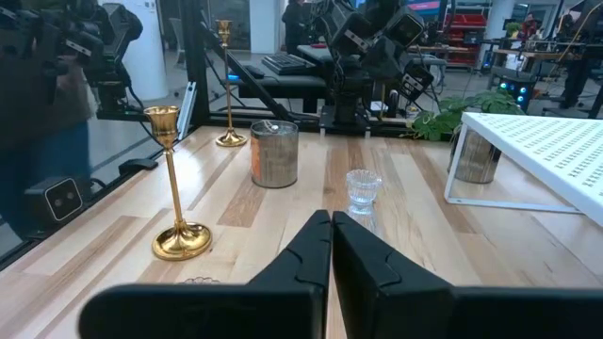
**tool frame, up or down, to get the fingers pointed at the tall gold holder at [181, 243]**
Go down.

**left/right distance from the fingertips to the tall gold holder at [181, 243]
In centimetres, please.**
14.9 centimetres left or so.

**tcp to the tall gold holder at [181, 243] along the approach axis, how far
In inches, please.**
The tall gold holder at [181, 243]: 7.9 inches.

